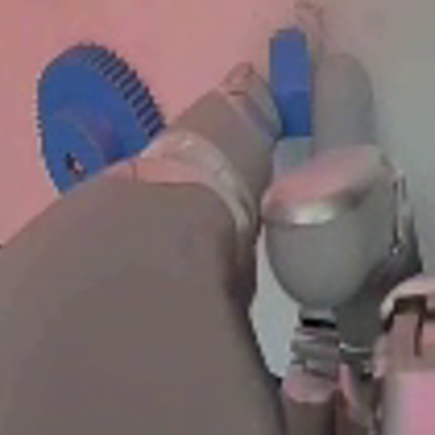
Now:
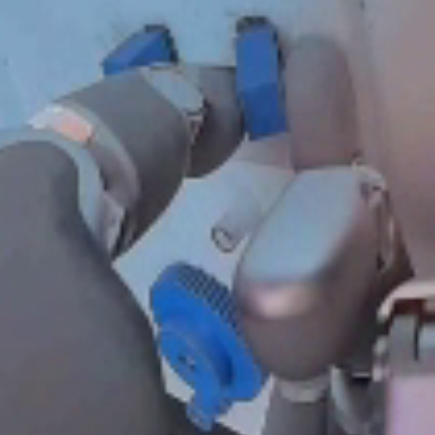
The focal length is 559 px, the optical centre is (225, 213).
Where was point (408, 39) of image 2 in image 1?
out of view
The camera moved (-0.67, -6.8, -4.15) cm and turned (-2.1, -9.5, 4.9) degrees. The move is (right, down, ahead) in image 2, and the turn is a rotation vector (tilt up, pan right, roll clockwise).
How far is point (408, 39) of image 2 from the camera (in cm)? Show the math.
In image 1: out of view, so can't triangulate
Estimated depth ≈ 12.1 cm
